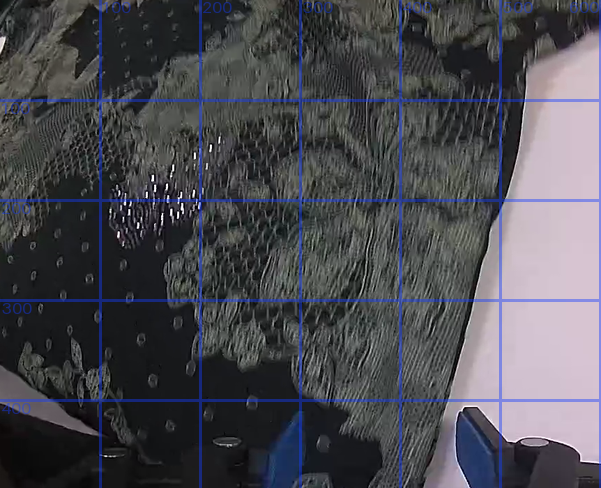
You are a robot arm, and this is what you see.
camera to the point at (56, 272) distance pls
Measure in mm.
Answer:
257 millimeters.
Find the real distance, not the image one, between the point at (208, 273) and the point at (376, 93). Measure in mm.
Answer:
approx 107 millimeters
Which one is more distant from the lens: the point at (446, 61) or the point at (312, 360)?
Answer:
The point at (446, 61).
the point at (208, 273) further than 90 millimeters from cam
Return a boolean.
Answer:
True
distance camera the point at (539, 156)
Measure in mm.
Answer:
186 millimeters or so.
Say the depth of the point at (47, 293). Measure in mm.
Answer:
Roughly 255 millimeters.
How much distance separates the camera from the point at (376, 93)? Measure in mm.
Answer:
Maybe 221 millimeters.
